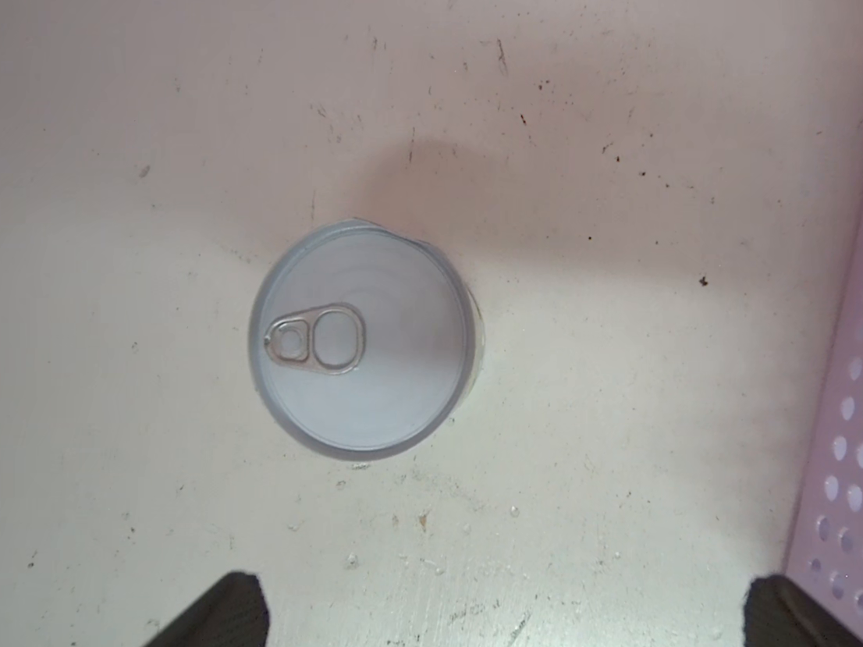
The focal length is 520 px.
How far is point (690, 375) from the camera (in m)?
0.23
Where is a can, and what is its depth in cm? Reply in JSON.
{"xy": [367, 328], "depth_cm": 17.5}
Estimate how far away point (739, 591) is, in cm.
22.4
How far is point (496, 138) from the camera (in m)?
0.24
